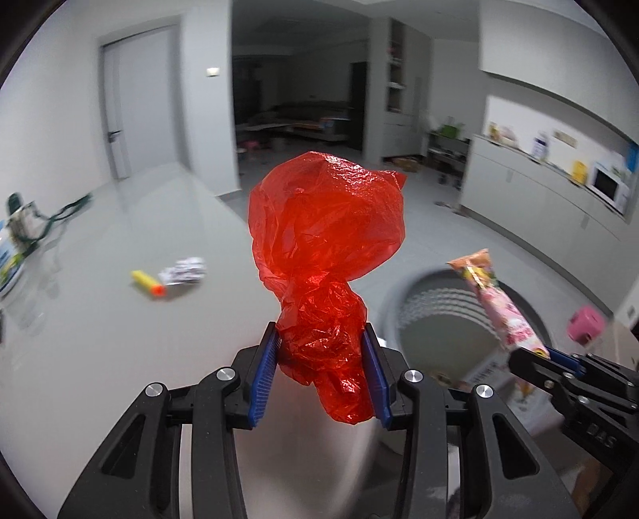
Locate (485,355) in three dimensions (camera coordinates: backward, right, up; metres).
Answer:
(-0.336, 0.289, -0.153)

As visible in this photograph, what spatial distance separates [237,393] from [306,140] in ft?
17.841

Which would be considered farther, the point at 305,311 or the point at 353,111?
the point at 353,111

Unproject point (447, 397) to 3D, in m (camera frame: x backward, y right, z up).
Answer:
(-0.065, 0.043, -0.043)

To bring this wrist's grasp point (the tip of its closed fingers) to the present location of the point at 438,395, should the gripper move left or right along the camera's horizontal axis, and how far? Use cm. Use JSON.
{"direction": "right", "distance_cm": 3.8}

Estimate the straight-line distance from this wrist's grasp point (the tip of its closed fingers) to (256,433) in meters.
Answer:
0.099

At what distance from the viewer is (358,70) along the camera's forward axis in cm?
317.6

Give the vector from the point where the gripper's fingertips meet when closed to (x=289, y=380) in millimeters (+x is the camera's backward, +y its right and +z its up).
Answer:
(-52, -24, -57)

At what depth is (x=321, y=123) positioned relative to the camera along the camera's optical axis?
13.157 feet

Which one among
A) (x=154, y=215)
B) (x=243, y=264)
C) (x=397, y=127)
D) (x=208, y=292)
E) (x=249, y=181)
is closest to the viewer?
(x=208, y=292)

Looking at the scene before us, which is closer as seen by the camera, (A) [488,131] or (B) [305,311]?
(B) [305,311]

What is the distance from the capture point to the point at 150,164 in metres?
1.825

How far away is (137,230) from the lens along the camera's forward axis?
37.6 centimetres

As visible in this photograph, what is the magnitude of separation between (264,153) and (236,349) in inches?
171.38

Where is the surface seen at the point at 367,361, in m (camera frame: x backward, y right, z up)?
(-0.094, 0.020, -0.038)

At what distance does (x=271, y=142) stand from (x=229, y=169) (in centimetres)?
214.2

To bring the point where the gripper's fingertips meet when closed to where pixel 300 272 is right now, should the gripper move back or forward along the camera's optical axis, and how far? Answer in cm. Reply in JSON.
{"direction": "back", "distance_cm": 2.1}

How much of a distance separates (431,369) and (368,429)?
1.112ft

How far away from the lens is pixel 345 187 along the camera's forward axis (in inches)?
3.87

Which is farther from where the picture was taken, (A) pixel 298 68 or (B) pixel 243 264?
(A) pixel 298 68

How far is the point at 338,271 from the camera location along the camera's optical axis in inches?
4.35

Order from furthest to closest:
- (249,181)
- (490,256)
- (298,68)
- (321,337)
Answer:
(298,68)
(249,181)
(490,256)
(321,337)

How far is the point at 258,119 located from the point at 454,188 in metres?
5.378

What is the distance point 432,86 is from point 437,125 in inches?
28.54

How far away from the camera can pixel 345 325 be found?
0.341 feet

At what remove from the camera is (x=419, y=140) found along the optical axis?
11.450ft

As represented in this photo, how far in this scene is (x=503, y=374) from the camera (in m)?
0.255
